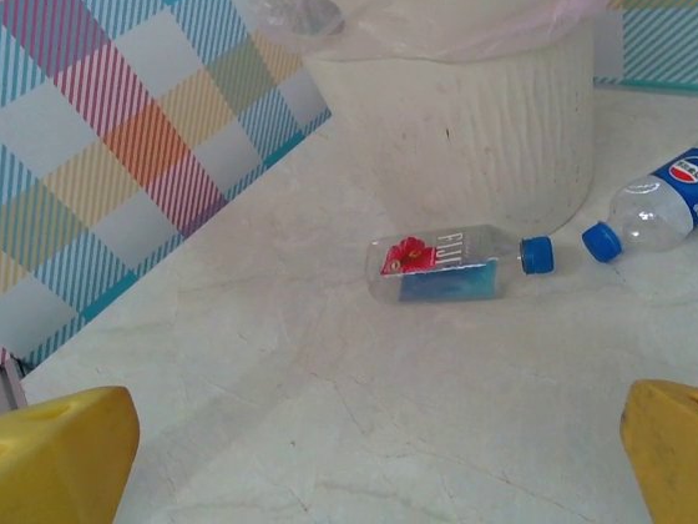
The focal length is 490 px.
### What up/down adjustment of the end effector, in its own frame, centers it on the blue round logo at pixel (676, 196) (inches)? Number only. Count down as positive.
2.9

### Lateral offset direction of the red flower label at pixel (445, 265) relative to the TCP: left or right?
right

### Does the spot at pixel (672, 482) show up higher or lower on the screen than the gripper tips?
lower

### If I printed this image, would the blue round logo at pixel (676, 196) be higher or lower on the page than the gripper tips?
higher

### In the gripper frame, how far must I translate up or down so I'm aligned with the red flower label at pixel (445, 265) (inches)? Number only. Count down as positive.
5.4

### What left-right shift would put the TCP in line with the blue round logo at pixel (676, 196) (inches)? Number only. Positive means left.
-9.2

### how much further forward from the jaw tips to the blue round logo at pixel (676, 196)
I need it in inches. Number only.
11.1

